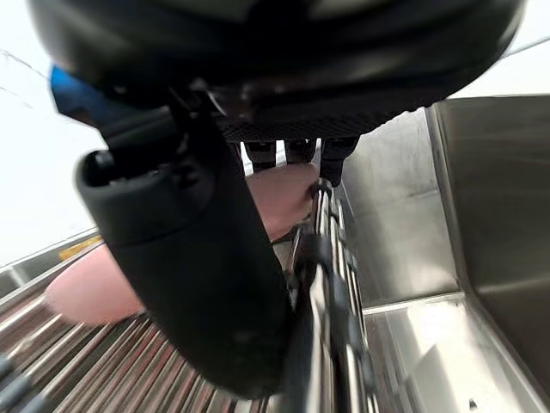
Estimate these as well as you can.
**Question:** Give me the depth of the spot at x=87, y=288. Reply in plain English.
**Answer:** The camera is 15.7 cm from the spot at x=87, y=288.

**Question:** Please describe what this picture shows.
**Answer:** The picture shows a black robotic gripper in front of a pink object and a rack of metal bars, with a shiny metal basin resembling a sink on the right.

**Question:** Okay, the point at x=382, y=318 versus the point at x=184, y=209: which one's closer to the camera? Reply in plain English.
**Answer:** The point at x=184, y=209, it seems.

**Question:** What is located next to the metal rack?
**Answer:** A shiny metal basin resembling a sink is next to the metal rack.

**Question:** how far behind the point at x=293, y=381, depth-wise, is the point at x=301, y=188? Reply in plain English.
**Answer:** The gap is 7.9 cm.

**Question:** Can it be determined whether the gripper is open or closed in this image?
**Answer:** No, the black gripper blocks too much of the view to determine whether it is open or closed.

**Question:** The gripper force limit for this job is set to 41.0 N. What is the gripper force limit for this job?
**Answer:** The gripper force limit is 41.0 N.

**Question:** depth of the point at x=94, y=291
Reply in plain English.
**Answer:** Roughly 15.6 cm from the viewpoint.

